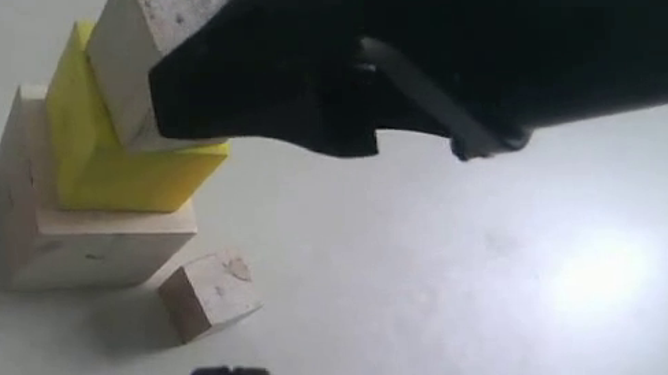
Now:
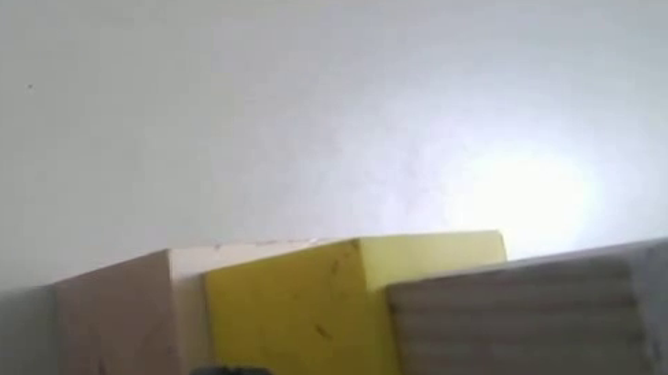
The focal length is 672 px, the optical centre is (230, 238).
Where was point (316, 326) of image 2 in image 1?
[70, 82]
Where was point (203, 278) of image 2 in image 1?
[43, 102]
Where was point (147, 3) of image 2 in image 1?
[69, 12]
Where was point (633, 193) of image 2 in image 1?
[561, 156]
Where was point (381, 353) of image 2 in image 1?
[87, 74]
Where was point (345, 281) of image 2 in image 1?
[74, 48]
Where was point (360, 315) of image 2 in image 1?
[79, 60]
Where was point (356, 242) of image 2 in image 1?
[76, 25]
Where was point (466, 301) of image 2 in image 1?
[108, 26]
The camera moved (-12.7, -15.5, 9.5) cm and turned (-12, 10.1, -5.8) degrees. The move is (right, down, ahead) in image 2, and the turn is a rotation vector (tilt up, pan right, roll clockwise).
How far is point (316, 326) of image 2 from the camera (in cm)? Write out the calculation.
In image 1: (70, 82)
Lens distortion: small
Corrected for the turn = (70, 82) rotated by (12, -10.1, 5.8) degrees = (-54, -117)
Disparity in y = -117 - 326 = -443 px
Pixels from centre = -117 - 238 = -355 px
Depth = (focal length * move down - pixels from centre * move ahead) / disparity = (672 * (-15.5) - (-355) * 9.5) / (-443) = (-10416 - (-3372.5)) / (-443) = -7043.5 / (-443) = 15.9 cm
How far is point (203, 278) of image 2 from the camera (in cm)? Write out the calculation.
In image 1: (43, 102)
Lens distortion: small
Corrected for the turn = (43, 102) rotated by (12, -10.1, 5.8) degrees = (-88, -97)
Disparity in y = -97 - 278 = -375 px
Pixels from centre = -97 - 238 = -335 px
Depth = (focal length * move down - pixels from centre * move ahead) / disparity = (672 * (-15.5) - (-335) * 9.5) / (-375) = (-10416 - (-3182.5)) / (-375) = -7233.5 / (-375) = 19.3 cm
